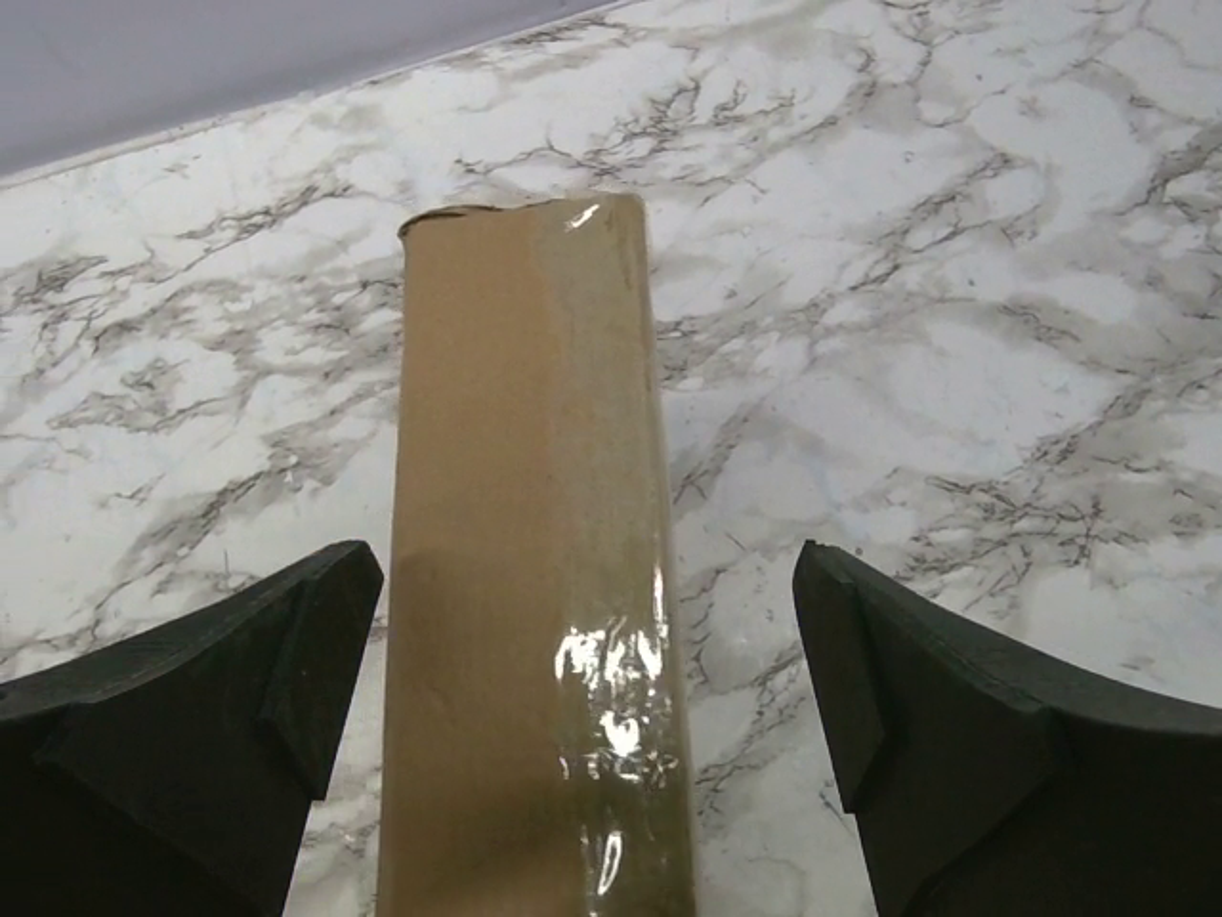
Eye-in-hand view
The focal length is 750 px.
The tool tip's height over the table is 19 cm.
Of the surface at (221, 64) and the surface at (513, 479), the surface at (513, 479) is higher.
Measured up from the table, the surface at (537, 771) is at 18 cm.
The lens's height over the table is 34 cm.
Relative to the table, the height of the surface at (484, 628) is 18 cm.
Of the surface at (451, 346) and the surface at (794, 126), the surface at (451, 346) is higher.
